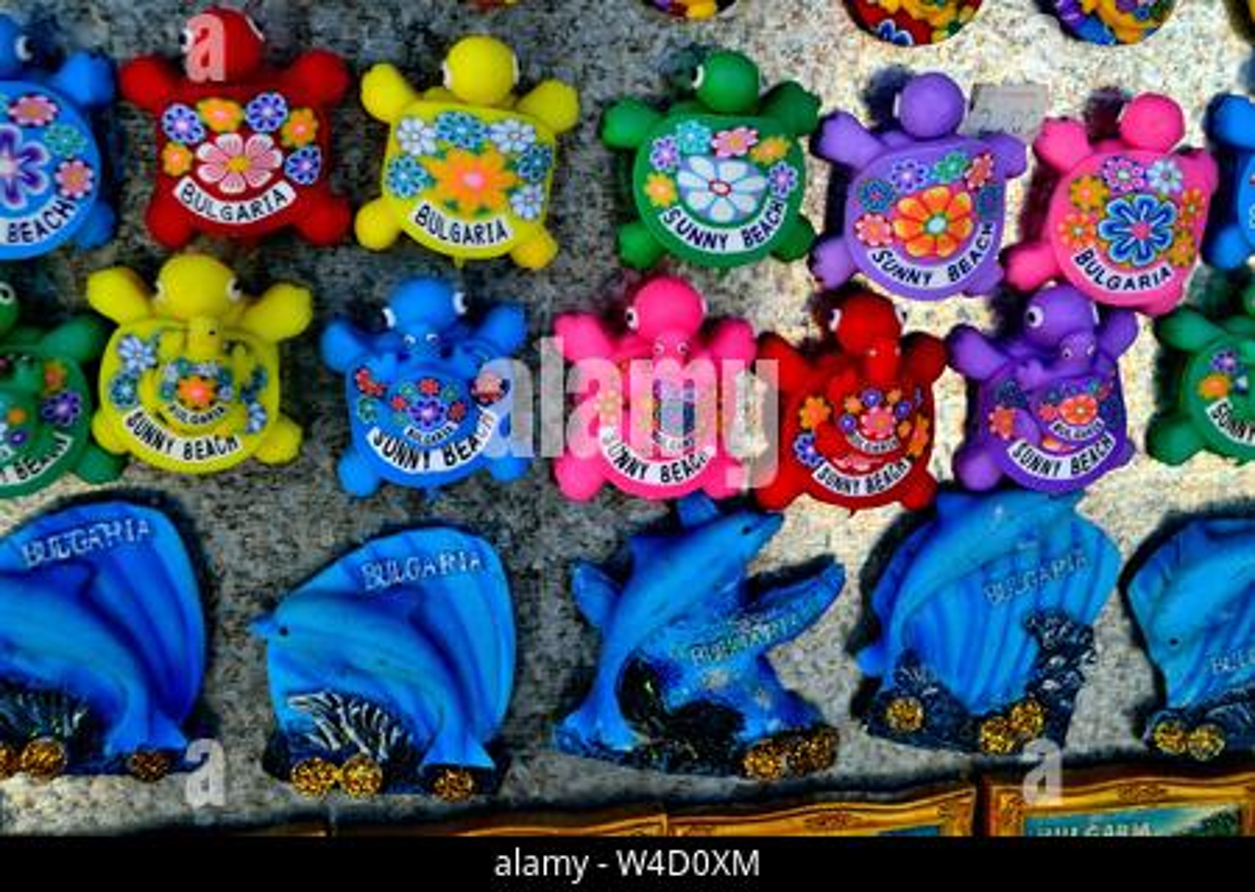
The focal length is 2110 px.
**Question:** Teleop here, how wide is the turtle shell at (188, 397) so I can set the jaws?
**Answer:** 4.3 centimetres.

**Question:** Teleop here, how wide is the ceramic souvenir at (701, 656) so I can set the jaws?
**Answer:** 7.2 centimetres.

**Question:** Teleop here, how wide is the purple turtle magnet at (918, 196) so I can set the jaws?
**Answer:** 5.4 centimetres.

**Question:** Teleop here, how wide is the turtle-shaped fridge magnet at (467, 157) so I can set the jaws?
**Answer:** 5.2 centimetres.

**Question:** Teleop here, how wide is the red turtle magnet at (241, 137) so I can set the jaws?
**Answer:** 5.9 centimetres.

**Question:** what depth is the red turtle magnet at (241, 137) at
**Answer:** 48.9 centimetres.

